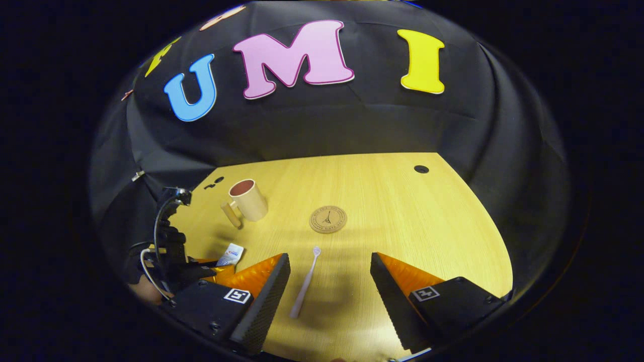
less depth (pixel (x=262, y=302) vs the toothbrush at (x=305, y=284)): pixel (x=262, y=302)
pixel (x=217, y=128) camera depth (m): 0.51
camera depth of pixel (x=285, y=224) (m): 0.38
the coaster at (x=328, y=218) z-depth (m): 0.38
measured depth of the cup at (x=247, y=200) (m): 0.36
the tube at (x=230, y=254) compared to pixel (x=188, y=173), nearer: tube at (x=230, y=254)
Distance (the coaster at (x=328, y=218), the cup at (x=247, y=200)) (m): 0.20
